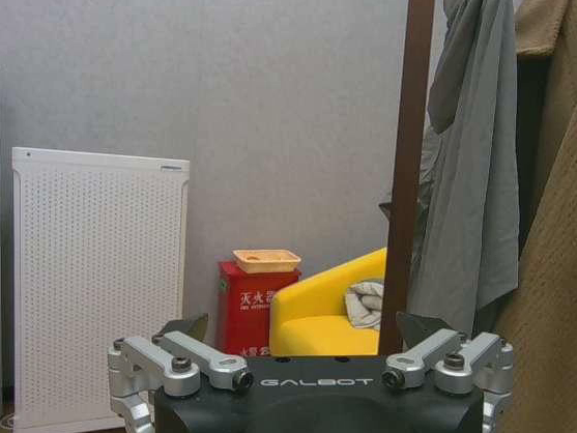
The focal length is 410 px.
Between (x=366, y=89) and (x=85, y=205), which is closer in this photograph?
(x=85, y=205)

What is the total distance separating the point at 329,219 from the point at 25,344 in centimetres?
118.8

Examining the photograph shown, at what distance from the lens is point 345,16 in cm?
172.7

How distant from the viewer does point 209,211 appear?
158.5cm

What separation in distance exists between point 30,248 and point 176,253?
0.381 metres

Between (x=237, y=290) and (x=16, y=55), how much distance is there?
1.042 m

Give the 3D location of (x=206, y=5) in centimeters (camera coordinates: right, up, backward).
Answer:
(-29.8, 76.6, -149.5)

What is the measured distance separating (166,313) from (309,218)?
755mm

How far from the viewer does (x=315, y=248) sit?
5.830 ft

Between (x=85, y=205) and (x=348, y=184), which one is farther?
(x=348, y=184)

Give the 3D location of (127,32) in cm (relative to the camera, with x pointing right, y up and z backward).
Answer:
(-55.2, 63.2, -140.5)

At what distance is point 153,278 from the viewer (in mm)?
1198

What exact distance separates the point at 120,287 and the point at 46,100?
0.686 metres

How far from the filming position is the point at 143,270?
1.183 meters

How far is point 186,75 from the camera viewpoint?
1.495 meters

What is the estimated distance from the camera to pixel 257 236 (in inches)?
65.86

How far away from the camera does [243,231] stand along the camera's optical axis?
1.648 metres

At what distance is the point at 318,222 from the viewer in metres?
1.771

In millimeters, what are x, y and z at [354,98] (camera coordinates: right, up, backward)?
(286, 507, -1784)

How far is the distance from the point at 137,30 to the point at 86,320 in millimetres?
980

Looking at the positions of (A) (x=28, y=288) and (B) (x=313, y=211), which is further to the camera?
(B) (x=313, y=211)
